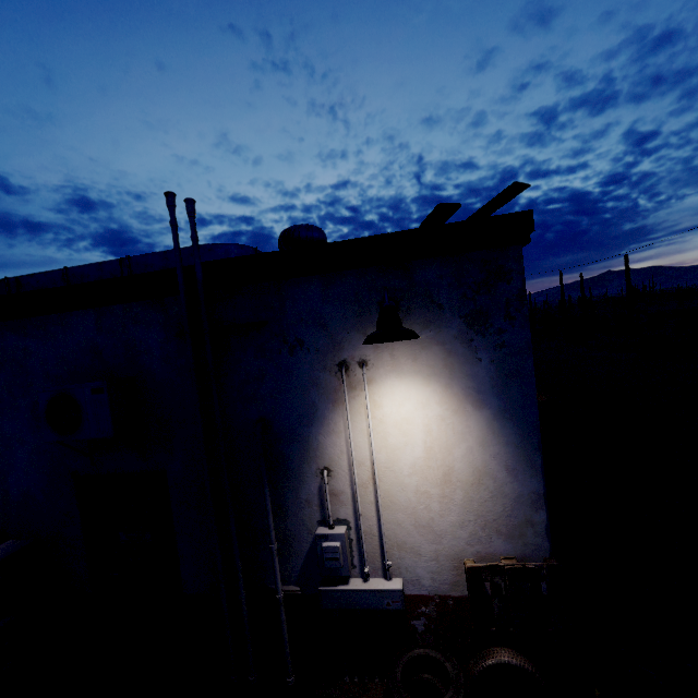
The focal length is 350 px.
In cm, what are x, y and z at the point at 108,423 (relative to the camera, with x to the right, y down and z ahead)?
(-228, 71, 330)

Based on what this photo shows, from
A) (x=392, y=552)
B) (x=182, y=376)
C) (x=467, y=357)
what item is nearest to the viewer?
(x=467, y=357)

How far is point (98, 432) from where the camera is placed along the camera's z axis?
332cm

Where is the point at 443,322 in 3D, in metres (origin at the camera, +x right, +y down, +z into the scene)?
(0.86, -0.24, 3.19)

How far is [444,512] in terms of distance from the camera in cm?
328

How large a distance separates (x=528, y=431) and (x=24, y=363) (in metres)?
5.33

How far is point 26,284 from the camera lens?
16.5 ft

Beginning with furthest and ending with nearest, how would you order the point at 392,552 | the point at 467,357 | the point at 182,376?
the point at 182,376
the point at 392,552
the point at 467,357

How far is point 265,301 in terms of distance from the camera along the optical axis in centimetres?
344

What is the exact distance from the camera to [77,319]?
149 inches

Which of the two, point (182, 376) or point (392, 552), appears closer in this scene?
point (392, 552)

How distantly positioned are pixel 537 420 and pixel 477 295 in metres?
1.24

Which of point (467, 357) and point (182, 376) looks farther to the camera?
point (182, 376)

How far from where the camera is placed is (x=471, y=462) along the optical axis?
3.21 meters

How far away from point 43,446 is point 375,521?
379 centimetres

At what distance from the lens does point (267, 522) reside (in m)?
3.43

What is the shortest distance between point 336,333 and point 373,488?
154 cm

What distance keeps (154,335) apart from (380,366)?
7.79 feet

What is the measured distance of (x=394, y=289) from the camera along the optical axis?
10.6 ft

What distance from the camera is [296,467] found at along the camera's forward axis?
348cm

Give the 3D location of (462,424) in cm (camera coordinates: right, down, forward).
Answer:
(105, 70, 321)

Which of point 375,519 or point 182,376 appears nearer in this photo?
point 375,519

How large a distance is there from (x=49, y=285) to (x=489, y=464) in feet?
20.1
